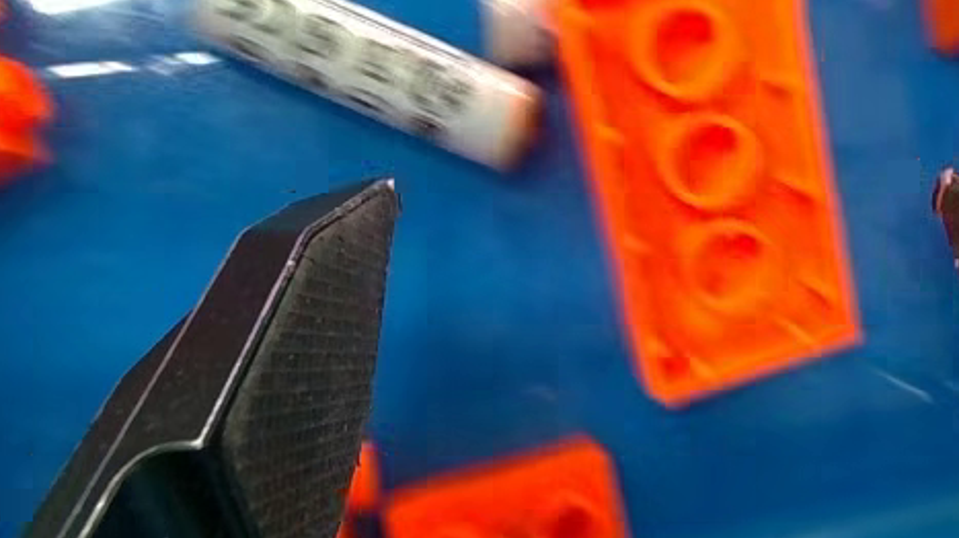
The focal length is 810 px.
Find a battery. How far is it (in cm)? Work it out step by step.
Location: (304, 35)
Endpoints: (349, 105), (386, 18)
Span in pixels = √((386 - 349)² + (105 - 18)²) = 95 px
Physical span ≈ 1.5 cm
Distance from the camera = focal length × physical span / span in pixels = 810 × 1.5 / 95 = 12.8 cm
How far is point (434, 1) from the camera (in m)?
0.137
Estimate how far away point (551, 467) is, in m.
0.119
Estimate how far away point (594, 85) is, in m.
0.112
